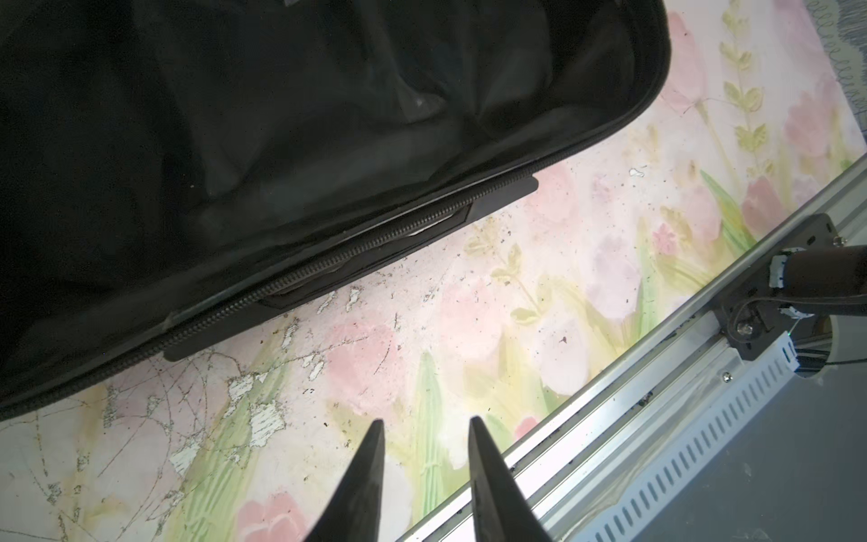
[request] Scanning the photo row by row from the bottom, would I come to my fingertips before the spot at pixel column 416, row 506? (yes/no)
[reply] no
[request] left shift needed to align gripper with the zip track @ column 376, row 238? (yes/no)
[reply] yes
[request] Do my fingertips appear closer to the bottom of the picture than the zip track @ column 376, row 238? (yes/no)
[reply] yes
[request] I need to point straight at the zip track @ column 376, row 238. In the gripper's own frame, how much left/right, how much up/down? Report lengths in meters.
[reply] left 0.024 m / up 0.035 m
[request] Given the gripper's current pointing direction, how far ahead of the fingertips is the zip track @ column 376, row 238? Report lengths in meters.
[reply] 0.067 m
